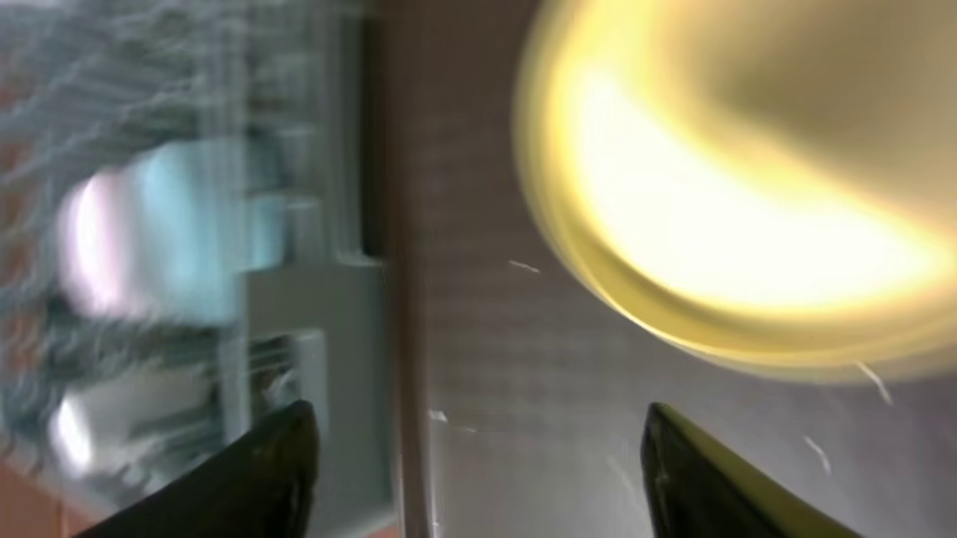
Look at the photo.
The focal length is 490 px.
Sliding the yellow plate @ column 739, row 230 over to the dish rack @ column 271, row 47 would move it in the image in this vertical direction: up.
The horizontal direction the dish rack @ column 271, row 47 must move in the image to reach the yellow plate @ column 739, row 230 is right.
